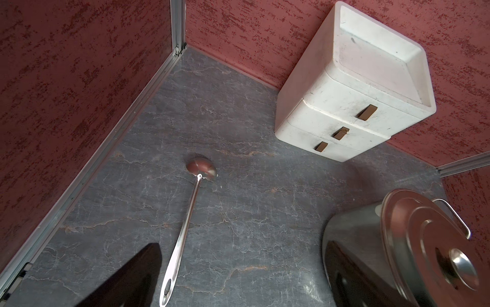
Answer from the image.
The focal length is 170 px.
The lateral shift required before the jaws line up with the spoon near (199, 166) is 0.10 metres left.
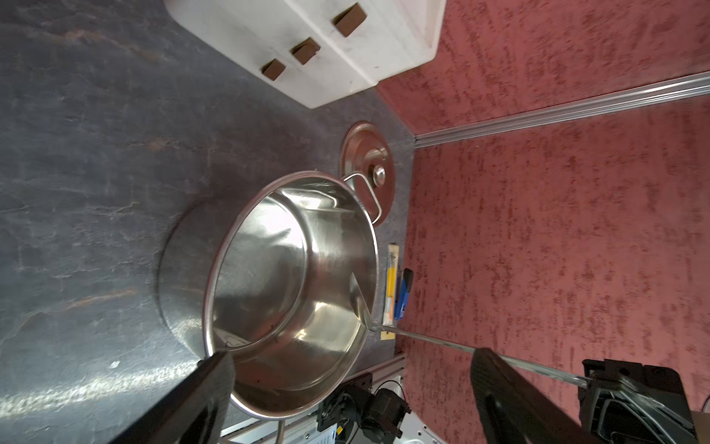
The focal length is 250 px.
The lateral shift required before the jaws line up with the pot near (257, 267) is 0.16 metres left.
